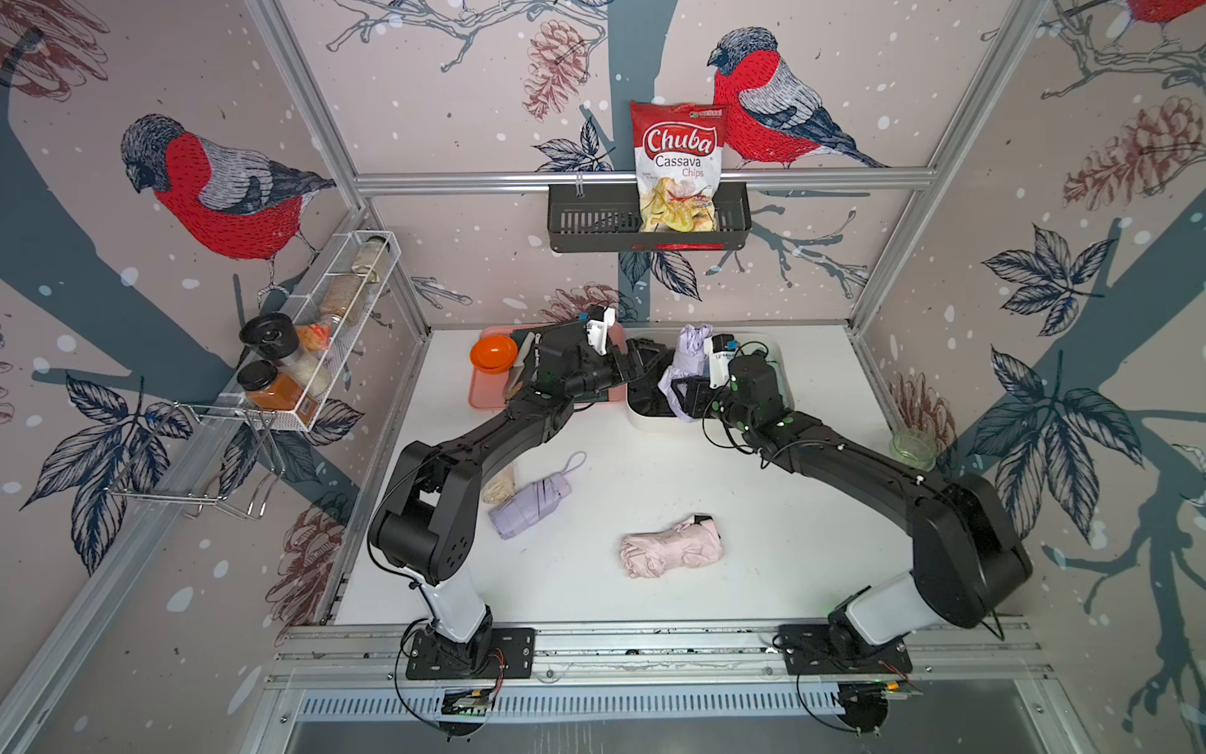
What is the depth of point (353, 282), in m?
0.813
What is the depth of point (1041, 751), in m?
0.677
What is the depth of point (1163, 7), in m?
0.561
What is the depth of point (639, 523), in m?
0.892
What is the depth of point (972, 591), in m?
0.440
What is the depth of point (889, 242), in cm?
107.9
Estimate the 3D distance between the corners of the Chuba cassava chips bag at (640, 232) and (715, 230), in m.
0.145
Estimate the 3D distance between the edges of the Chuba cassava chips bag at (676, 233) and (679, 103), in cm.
23.3
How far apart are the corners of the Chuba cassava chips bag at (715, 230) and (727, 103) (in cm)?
22.5
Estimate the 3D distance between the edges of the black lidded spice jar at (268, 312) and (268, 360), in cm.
7.1
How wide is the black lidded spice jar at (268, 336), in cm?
7.0
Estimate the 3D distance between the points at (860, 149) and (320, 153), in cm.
106.9
